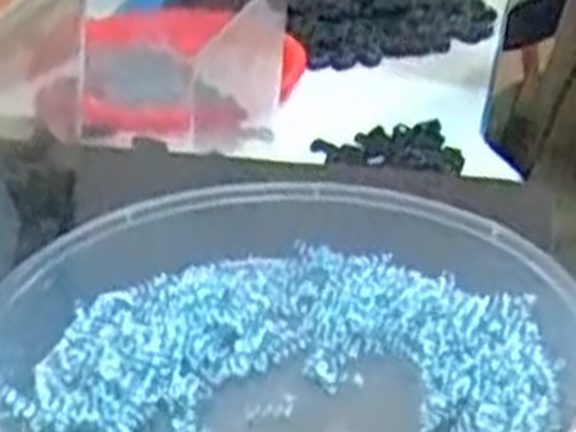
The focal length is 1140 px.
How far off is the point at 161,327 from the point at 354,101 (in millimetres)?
574

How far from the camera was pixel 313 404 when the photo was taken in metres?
0.444

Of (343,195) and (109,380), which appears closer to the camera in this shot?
(109,380)

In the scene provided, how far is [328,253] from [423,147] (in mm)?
360

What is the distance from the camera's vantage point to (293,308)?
1.623ft

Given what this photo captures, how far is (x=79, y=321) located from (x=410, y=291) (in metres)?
0.142

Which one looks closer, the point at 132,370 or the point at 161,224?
the point at 132,370

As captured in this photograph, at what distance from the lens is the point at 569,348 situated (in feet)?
1.430

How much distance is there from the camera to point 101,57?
921 mm

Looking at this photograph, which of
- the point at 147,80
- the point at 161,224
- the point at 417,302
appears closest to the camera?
the point at 417,302

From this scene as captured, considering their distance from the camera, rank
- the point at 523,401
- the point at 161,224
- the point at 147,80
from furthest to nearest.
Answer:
1. the point at 147,80
2. the point at 161,224
3. the point at 523,401

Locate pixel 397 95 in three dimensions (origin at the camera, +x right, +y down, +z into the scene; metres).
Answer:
(0.097, -0.107, 1.019)

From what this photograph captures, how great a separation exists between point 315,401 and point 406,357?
0.047m

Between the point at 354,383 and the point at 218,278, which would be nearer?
the point at 354,383

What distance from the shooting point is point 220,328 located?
475mm

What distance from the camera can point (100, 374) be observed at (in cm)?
45.1

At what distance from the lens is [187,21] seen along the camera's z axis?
1.032 meters

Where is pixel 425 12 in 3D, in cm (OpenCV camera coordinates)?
(12.9, -19.1, 108.1)

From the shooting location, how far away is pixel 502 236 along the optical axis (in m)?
0.493

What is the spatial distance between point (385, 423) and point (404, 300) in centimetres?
7.3

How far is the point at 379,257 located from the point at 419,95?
1.713 feet

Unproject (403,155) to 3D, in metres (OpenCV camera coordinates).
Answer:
(0.088, -0.046, 0.875)

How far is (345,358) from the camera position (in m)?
0.466
